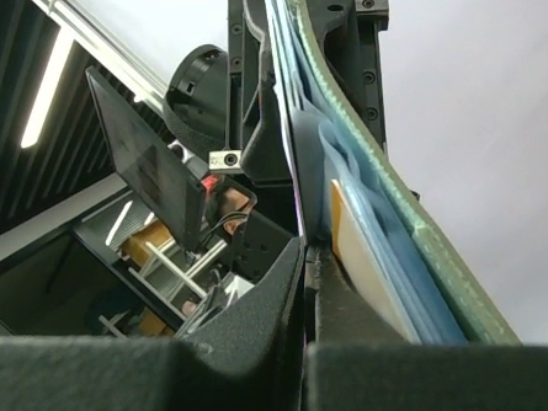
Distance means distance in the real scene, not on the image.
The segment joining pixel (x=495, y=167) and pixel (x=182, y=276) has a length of 389.8 centimeters.
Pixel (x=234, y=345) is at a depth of 8.0 centimeters.
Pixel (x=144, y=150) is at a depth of 69.4 centimeters.
